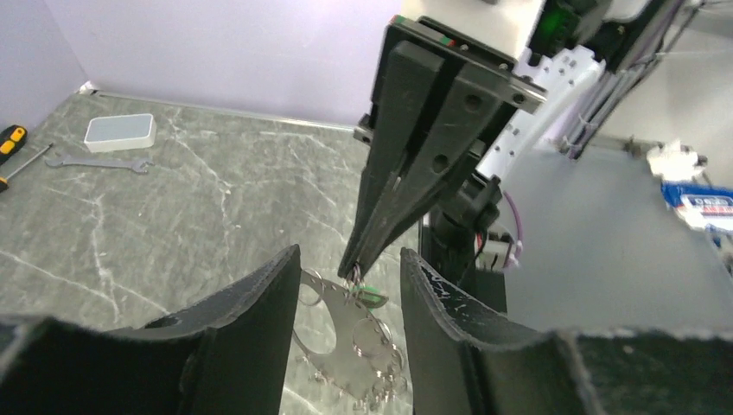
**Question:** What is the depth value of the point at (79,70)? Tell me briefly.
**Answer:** From the lens, the point at (79,70) is about 74.9 centimetres away.

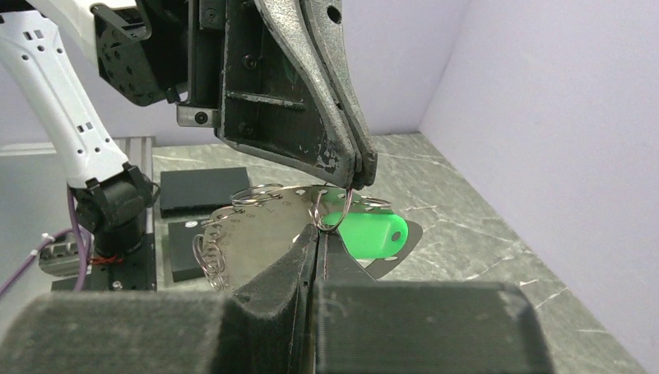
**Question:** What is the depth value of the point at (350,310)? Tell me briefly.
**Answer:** From the lens, the point at (350,310) is about 3.3 centimetres away.

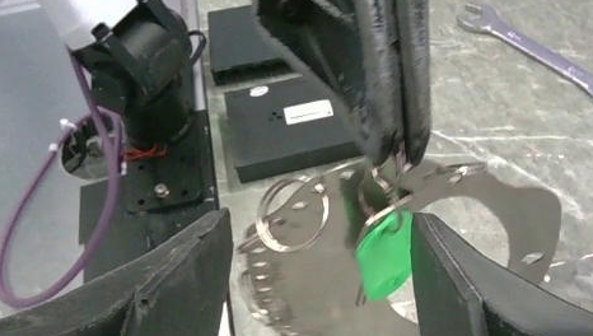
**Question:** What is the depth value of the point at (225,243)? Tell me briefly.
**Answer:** From the lens, the point at (225,243) is about 14.6 centimetres away.

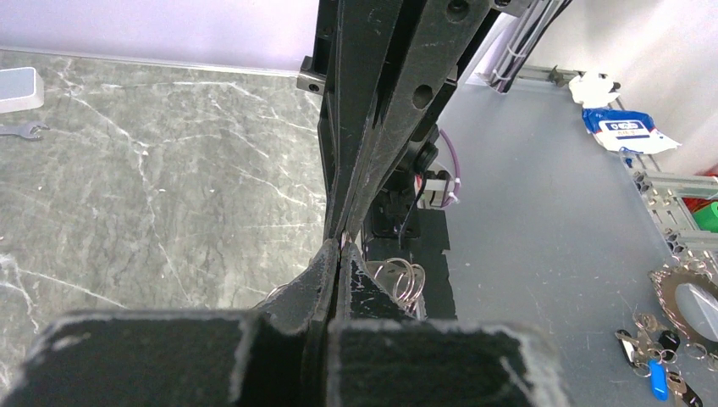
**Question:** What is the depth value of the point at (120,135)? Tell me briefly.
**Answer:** From the lens, the point at (120,135) is about 54.6 centimetres away.

